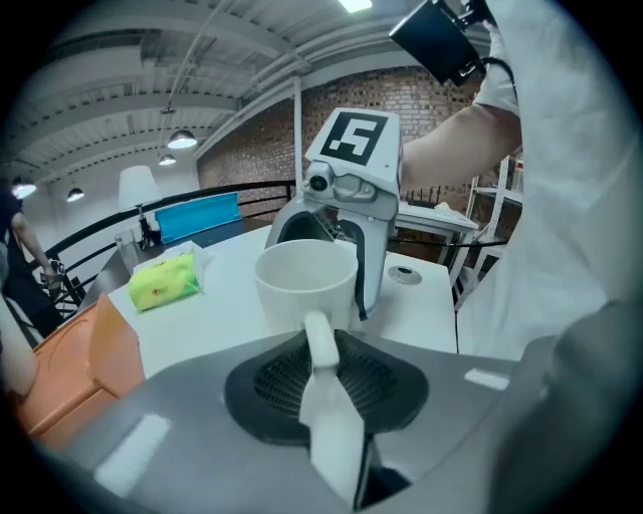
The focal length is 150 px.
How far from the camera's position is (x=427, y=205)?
115.1 centimetres

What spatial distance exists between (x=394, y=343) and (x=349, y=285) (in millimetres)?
47

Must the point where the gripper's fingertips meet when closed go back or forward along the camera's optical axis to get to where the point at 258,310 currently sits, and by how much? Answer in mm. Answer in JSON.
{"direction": "forward", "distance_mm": 91}

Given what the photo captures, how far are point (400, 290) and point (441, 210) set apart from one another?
3.686ft

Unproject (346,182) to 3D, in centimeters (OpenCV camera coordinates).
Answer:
(2.3, -6.7, 13.0)

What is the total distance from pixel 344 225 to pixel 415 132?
192.7 cm

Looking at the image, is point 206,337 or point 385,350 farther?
point 206,337

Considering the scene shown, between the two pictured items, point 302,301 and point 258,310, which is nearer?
point 302,301

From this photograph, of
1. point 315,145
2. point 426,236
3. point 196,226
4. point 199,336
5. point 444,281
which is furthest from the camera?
point 426,236

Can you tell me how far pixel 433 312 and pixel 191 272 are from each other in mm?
395

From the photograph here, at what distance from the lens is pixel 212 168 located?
359.4cm

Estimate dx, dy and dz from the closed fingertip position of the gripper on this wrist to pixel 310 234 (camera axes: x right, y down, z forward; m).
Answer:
(-0.021, -0.079, 0.080)

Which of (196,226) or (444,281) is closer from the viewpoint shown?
(444,281)

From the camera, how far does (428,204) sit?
114.6 centimetres

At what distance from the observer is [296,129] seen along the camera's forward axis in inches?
70.59

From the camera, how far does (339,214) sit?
0.14 metres

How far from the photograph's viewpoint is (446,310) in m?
0.18

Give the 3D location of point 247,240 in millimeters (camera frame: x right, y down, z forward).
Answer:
(-238, -47, 461)

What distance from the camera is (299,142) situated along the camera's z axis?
6.128 ft

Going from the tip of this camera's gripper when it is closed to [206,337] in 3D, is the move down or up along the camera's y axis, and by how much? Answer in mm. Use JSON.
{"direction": "down", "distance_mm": 53}

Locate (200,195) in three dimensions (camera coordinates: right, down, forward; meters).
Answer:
(-1.173, -0.582, 1.190)

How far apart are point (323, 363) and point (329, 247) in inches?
3.91

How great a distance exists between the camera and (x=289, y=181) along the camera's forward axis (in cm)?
214.2

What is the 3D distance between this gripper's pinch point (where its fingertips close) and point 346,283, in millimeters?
34

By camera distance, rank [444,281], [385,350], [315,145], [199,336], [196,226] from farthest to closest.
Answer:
[196,226] → [444,281] → [199,336] → [315,145] → [385,350]

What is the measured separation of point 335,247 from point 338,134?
0.11 metres

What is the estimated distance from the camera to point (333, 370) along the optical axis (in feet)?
0.29
